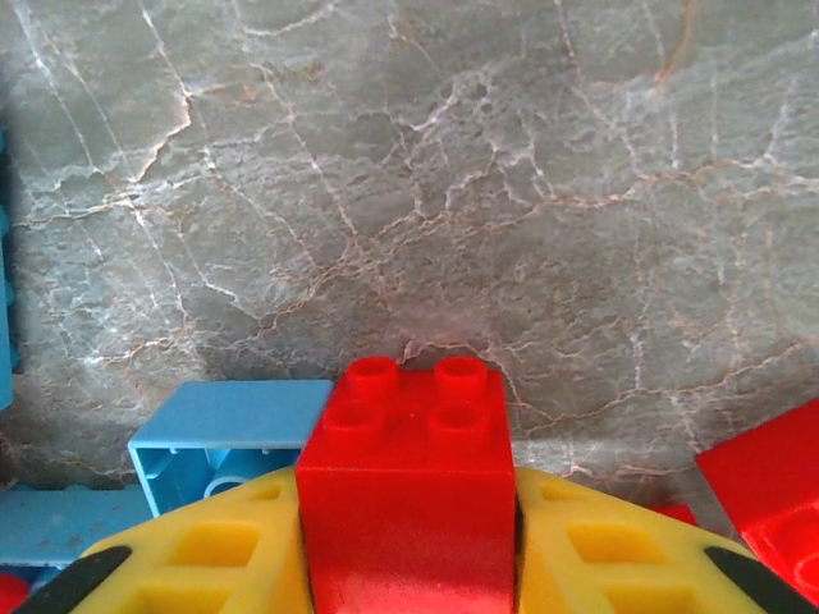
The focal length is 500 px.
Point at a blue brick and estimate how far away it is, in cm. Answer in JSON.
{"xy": [218, 435], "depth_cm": 8.8}
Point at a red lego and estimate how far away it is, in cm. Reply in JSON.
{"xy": [405, 470], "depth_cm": 7.1}
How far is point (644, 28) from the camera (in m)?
0.07
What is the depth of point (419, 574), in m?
0.08
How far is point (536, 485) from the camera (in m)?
0.08
